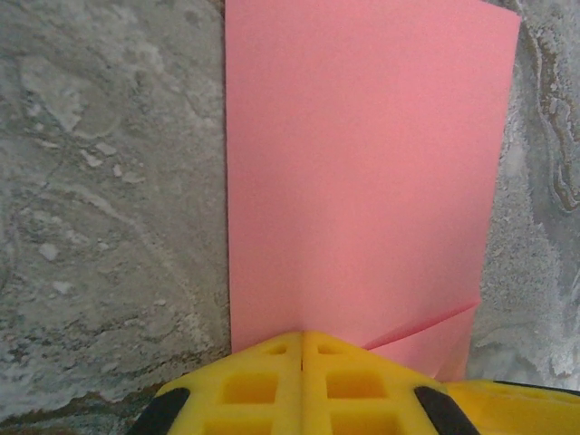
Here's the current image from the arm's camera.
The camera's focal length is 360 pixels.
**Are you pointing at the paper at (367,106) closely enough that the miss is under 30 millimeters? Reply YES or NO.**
NO

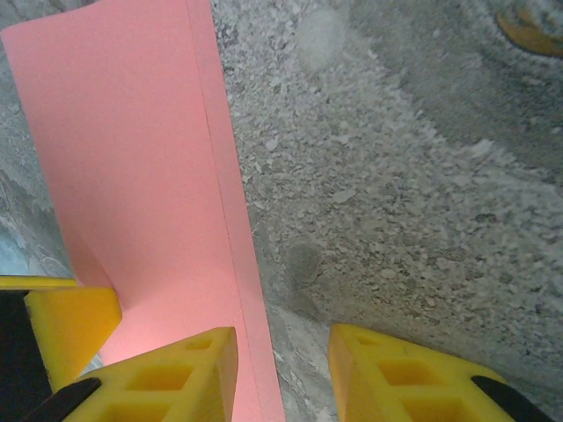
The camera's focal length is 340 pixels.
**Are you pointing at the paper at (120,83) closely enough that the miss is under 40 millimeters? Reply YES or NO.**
NO

